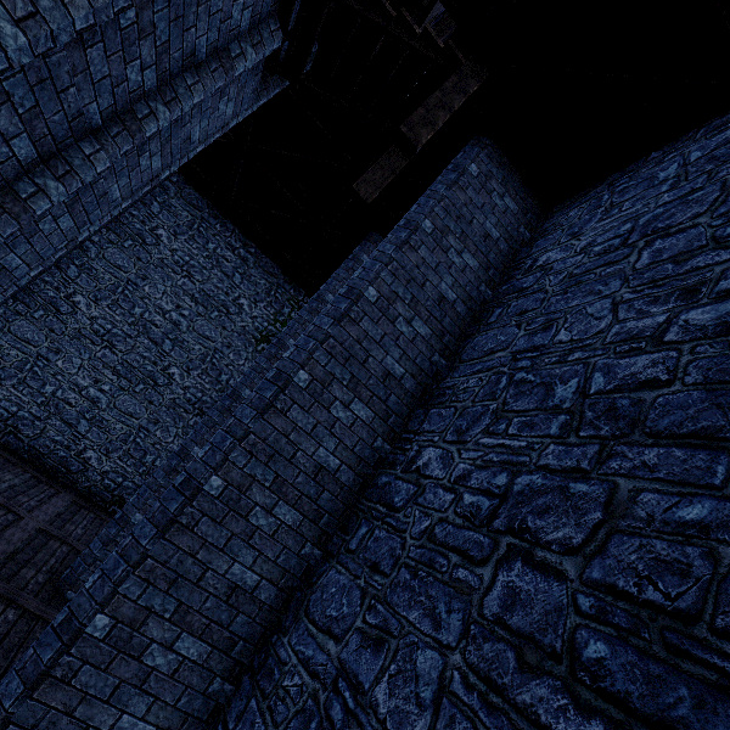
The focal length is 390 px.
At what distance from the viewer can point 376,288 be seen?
5287mm

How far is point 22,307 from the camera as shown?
11814 mm

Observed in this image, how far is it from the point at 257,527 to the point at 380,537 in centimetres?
138

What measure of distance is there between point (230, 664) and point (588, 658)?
11.9ft

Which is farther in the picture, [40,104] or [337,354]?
[337,354]

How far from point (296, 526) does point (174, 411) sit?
10.4 meters

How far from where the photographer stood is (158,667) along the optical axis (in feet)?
12.3

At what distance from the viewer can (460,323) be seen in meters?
5.86

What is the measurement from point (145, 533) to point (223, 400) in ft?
14.8

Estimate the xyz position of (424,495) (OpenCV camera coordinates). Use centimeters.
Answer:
(60, 131, 390)

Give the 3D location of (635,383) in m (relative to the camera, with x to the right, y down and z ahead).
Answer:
(2.05, 0.14, 2.91)

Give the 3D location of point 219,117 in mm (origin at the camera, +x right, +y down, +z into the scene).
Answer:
(-2227, -3802, 6018)

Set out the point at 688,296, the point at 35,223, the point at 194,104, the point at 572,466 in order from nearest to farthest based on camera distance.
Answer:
the point at 572,466 → the point at 688,296 → the point at 35,223 → the point at 194,104

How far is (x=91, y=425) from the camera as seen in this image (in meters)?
12.2

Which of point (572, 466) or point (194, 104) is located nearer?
point (572, 466)

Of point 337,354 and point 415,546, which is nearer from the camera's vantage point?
point 415,546

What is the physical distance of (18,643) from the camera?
5132 millimetres

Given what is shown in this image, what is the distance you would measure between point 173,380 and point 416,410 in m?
10.8

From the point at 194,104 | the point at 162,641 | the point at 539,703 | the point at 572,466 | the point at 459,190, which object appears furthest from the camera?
the point at 459,190

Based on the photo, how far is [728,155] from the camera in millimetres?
4054

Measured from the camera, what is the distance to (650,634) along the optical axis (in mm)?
1845

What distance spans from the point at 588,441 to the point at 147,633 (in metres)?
4.34

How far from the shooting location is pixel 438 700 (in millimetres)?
2383
